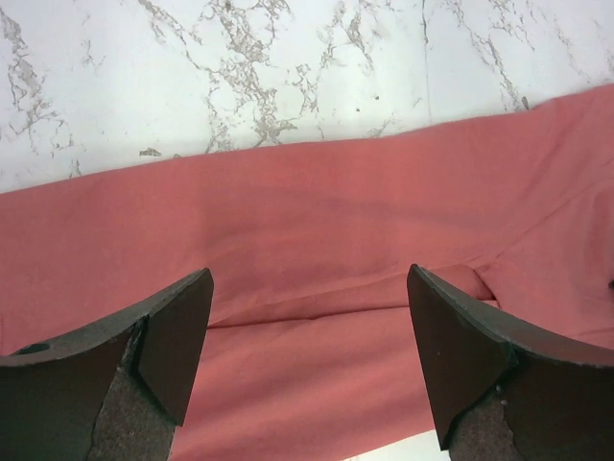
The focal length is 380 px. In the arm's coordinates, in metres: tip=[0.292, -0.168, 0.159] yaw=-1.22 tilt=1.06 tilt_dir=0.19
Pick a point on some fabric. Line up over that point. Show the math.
Fabric: pixel (310, 232)
Spot straight below the gripper: (258, 286)
Gap right in the image ≈ 0.039 m
Gap up in the image ≈ 0.042 m
Image right, in the arm's axes = (cos(yaw), sin(yaw)) = (cos(-1.22), sin(-1.22)) = (0.344, -0.939)
Image up, in the arm's axes = (-sin(yaw), cos(yaw)) = (0.939, 0.344)
Move = gap right · image right + gap up · image up = 0.039 · (0.344, -0.939) + 0.042 · (0.939, 0.344) = (0.053, -0.022) m
Goal = tip + move = (0.292, -0.168) + (0.053, -0.022) = (0.345, -0.190) m
Length of the move = √(0.053² + (-0.022)²) = 0.057 m
Lined up already (within 0.02 m)? 0.057 ≥ 0.02, so no
